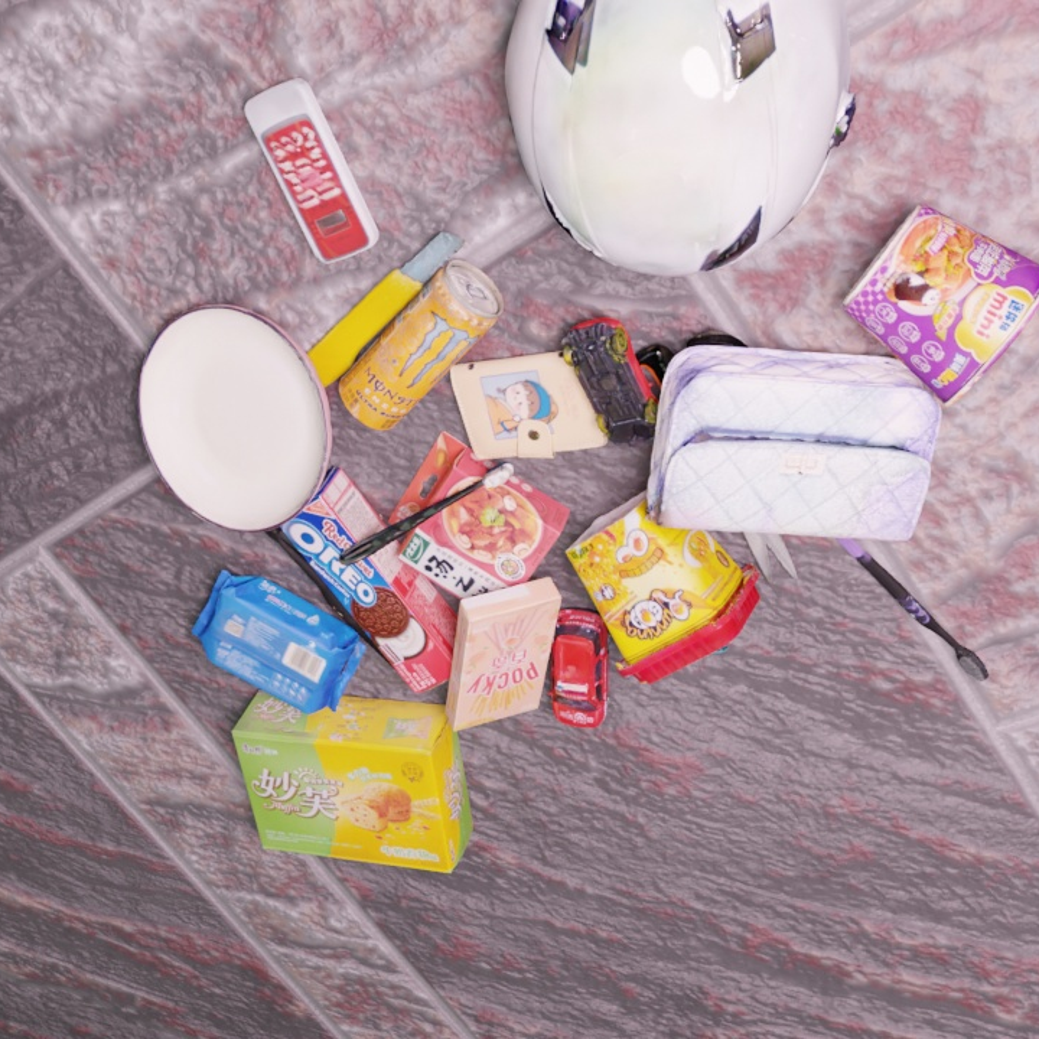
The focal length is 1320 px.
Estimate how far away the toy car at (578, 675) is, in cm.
115.8
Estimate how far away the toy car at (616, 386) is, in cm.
99.4
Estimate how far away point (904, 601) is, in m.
1.037
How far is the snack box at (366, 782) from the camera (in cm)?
128.9
